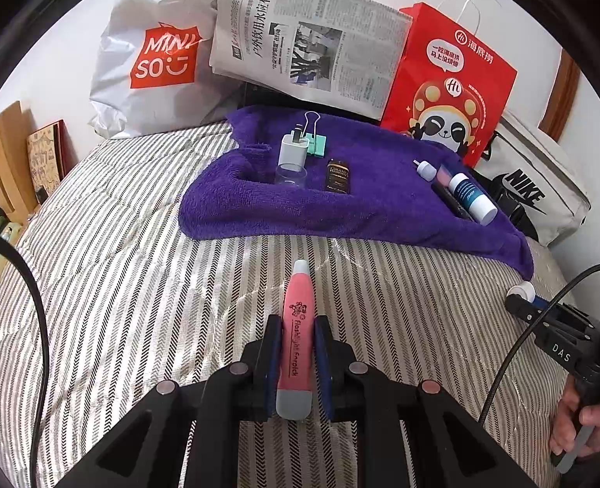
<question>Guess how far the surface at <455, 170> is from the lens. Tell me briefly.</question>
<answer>From the viewpoint of this photo, the surface at <455, 170> is 280 mm away.</answer>
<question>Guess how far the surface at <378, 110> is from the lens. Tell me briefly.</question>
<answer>From the viewpoint of this photo, the surface at <378, 110> is 313 mm away.</answer>
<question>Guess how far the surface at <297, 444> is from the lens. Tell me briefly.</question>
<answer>From the viewpoint of this photo, the surface at <297, 444> is 82 mm away.</answer>
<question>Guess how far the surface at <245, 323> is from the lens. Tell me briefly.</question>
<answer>From the viewpoint of this photo, the surface at <245, 323> is 122 mm away.</answer>
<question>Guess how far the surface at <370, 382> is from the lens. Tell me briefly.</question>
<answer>From the viewpoint of this photo, the surface at <370, 382> is 64 mm away.</answer>
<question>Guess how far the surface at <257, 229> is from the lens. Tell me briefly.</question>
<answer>From the viewpoint of this photo, the surface at <257, 229> is 165 mm away.</answer>
